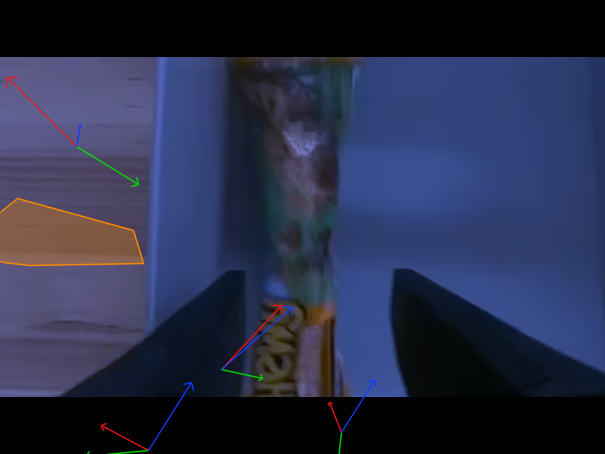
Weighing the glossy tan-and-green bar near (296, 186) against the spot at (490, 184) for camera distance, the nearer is the glossy tan-and-green bar near (296, 186).
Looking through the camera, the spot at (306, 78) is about 0.112 m away.
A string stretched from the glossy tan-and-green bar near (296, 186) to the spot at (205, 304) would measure 0.035 m.
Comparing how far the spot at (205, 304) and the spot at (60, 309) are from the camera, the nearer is the spot at (205, 304).
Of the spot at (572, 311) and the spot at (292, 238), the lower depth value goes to the spot at (292, 238).
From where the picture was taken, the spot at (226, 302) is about 0.087 m away.
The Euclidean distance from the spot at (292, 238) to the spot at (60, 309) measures 0.094 m.
